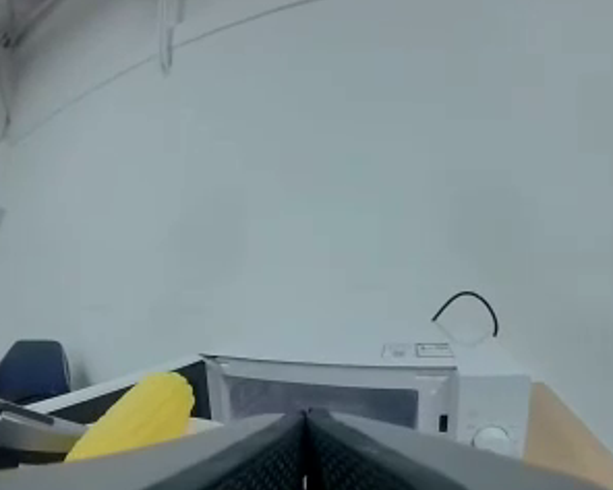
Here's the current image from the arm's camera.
Prompt: How much farther off is pixel (x=527, y=420) than the corn @ (x=135, y=418)? Tell me briefly.
Response: Looks like 0.076 m.

Prompt: which is deeper pixel (x=510, y=267) or pixel (x=226, y=197)
Tell me briefly.
Response: Pixel (x=226, y=197) is more distant.

Prompt: Estimate the distance from the camera to pixel (x=166, y=199). Tell me briefly.
Response: Somewhere near 1.124 m.

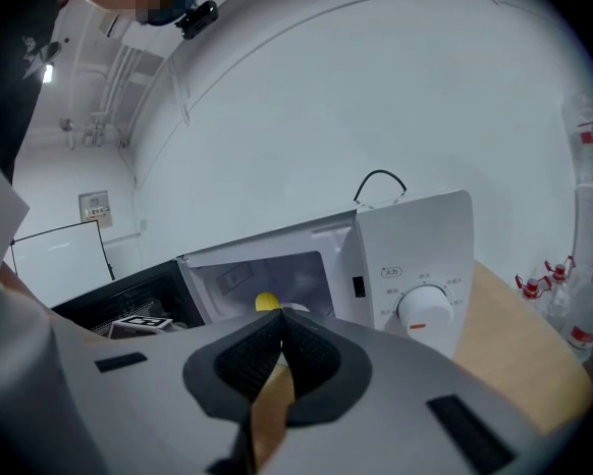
Prompt: How much farther off is pixel (x=220, y=152) than pixel (x=423, y=233)? Tell me briefly.
Response: Looks like 0.722 m.

Prompt: which is deeper pixel (x=176, y=151) or pixel (x=323, y=100)
Tell me briefly.
Response: Pixel (x=176, y=151) is more distant.

Prompt: Estimate the distance from the camera to pixel (x=336, y=233). Tell me briefly.
Response: Somewhere near 0.133 m.

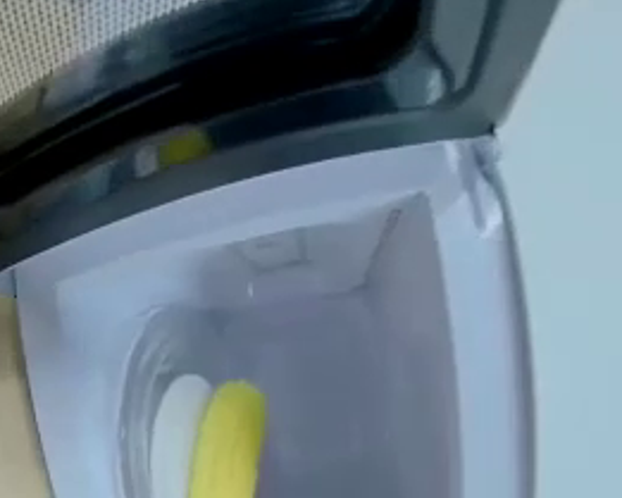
Prompt: How much farther off is pixel (x=320, y=418) than pixel (x=406, y=184)? Tell me briefly.
Response: Looks like 0.211 m.

Prompt: which is deeper pixel (x=241, y=215) or the corn @ (x=225, y=472)
Tell me briefly.
Response: The corn @ (x=225, y=472) is more distant.

Prompt: Estimate the distance from the camera to pixel (x=294, y=141). Tell me briefly.
Response: Somewhere near 0.125 m.

